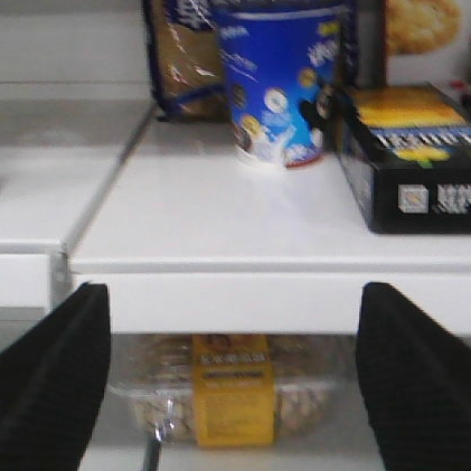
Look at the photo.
how much further does the gripper need to advance to be level with the snack box at x=427, y=168
(Unit: inches) Roughly is fine. Answer in a sentence. -> It's 7 in.
Which direction and how far sideways to align the fingertips with the snack box at x=427, y=168? (Unit: inches) Roughly is fine. Tell me briefly. -> Roughly 4 in right for the snack box at x=427, y=168.
